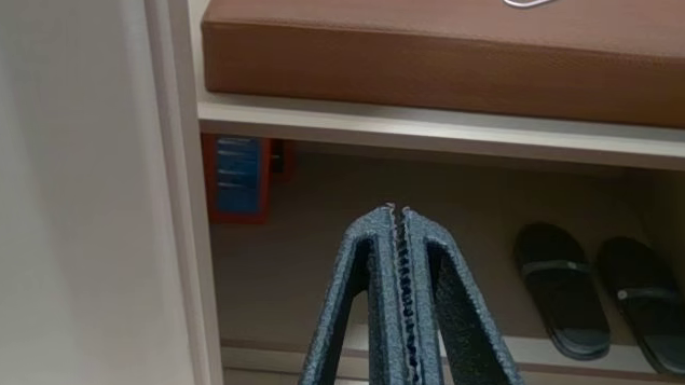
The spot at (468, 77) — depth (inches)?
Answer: About 30.9 inches from the camera.
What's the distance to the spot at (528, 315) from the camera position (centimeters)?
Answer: It's roughly 104.9 centimeters from the lens.
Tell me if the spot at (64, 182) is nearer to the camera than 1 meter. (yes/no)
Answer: yes
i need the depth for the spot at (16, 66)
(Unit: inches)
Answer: Maybe 20.4 inches.
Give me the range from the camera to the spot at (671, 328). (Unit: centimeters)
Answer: The camera is 98.9 centimeters from the spot at (671, 328).
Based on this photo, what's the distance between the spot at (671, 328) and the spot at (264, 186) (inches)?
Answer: Estimated: 25.7 inches.
